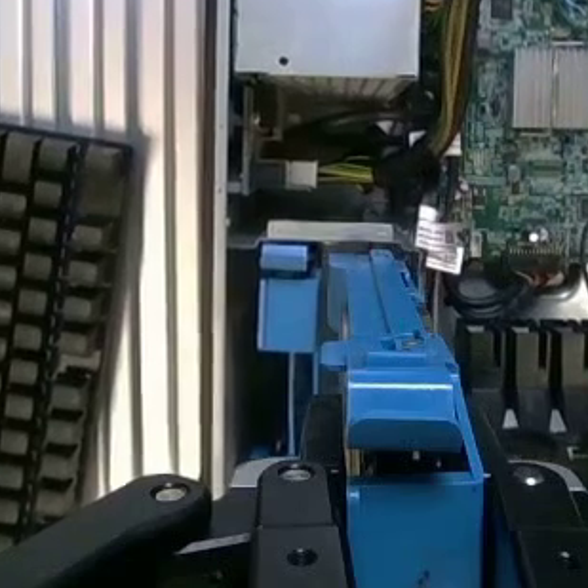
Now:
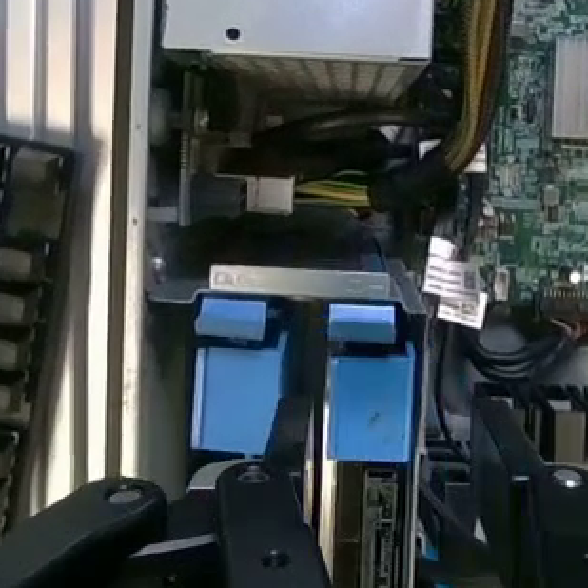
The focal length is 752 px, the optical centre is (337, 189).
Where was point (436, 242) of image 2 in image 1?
[424, 209]
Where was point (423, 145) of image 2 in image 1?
[412, 135]
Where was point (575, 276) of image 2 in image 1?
[534, 237]
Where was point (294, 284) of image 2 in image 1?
[325, 234]
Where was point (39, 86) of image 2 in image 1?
[97, 95]
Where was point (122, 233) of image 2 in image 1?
[209, 200]
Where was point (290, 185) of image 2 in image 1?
[315, 167]
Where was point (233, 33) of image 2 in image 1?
[283, 60]
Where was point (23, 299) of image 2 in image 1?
[95, 265]
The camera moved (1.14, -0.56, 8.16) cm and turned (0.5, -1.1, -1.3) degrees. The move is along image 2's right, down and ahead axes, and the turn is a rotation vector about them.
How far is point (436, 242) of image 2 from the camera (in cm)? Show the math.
Same point in image 1: (424, 209)
Lens distortion: small
Without the rotation = (424, 209) rotated by (-0.5, 1.1, 1.3) degrees = (438, 218)
Disparity in y = 218 − 242 = -24 px
Pixels from centre = 218 − 189 = 29 px
Depth = (focal length × move down − pixels from centre × move ahead) ÷ disparity = (752 × (-0.56) − 29 × 8.16) ÷ (-24) = (-421.12 − 236.64) ÷ (-24) = -657.76 ÷ (-24) = 27.4 cm
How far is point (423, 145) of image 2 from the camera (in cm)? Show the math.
Same point in image 1: (412, 135)
Lens distortion: small
Without the rotation = (412, 135) rotated by (-0.5, 1.1, 1.3) degrees = (428, 143)
Disparity in x = 428 − 423 = 5 px, too small to triangulate
Depth by eye ≈ 27.1 cm
